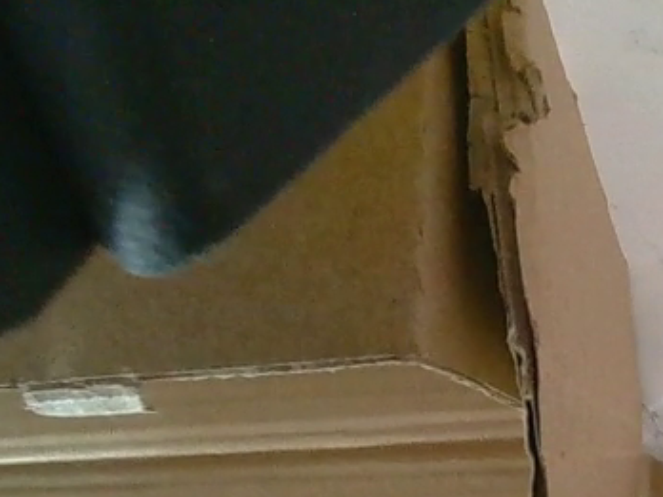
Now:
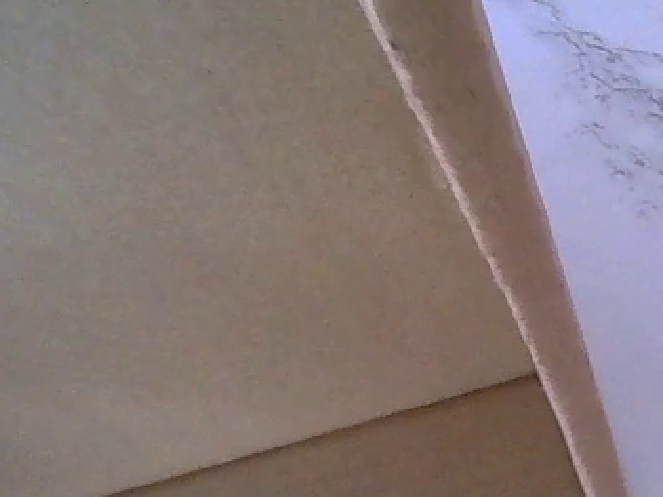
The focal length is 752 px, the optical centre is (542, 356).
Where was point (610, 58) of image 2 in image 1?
out of view
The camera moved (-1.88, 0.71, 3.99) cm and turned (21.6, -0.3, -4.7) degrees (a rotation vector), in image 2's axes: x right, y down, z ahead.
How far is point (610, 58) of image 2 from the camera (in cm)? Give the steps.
In image 1: out of view, so can't triangulate
Depth by eye ~ 25.2 cm
